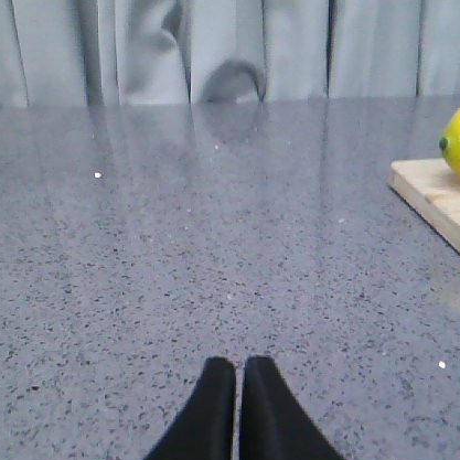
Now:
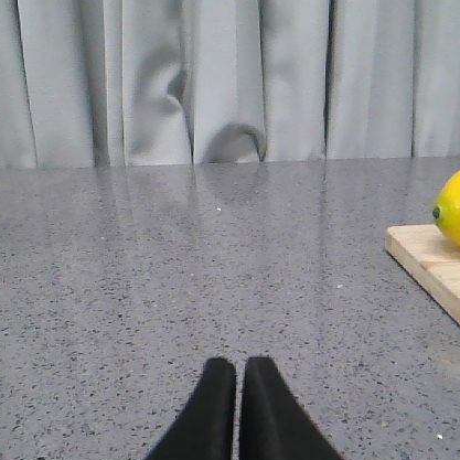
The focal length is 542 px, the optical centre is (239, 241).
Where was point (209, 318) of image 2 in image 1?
[206, 252]
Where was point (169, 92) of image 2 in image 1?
[164, 27]
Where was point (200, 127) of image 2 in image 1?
[197, 64]
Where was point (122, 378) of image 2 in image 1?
[118, 310]
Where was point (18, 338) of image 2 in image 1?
[10, 271]
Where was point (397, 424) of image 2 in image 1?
[398, 352]
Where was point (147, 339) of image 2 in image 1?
[143, 272]
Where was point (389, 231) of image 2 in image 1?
[393, 165]
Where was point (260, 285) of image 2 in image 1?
[260, 220]
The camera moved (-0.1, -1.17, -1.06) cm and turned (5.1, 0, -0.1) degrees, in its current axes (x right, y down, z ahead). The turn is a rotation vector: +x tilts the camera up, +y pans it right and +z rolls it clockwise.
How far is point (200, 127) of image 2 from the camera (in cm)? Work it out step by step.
Match in image 1: (197, 64)
Lens distortion: small
Corrected for the turn = (197, 64) rotated by (-5.1, 0, 0.1) degrees = (198, 116)
Shift in y = 116 - 127 = -11 px
Pixels from centre = 116 - 241 = -125 px
Depth = (focal length · move down - pixels from centre · move ahead) / shift = (542 · (-1.17) - (-125) · (-1.06)) / (-11) = (-634.14 - 132.5) / (-11) = -766.64 / (-11) = 69.7 cm
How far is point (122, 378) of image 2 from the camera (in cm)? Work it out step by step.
Match in image 1: (118, 310)
Lens distortion: small
Corrected for the turn = (118, 310) rotated by (-5.1, 0, 0.1) degrees = (116, 360)
Shift in y = 360 - 378 = -18 px
Pixels from centre = 360 - 241 = 119 px
Depth = (focal length · move down - pixels from centre · move ahead) / shift = (542 · (-1.17) - 119 · (-1.06)) / (-18) = (-634.14 - (-126.14)) / (-18) = -508 / (-18) = 28.2 cm
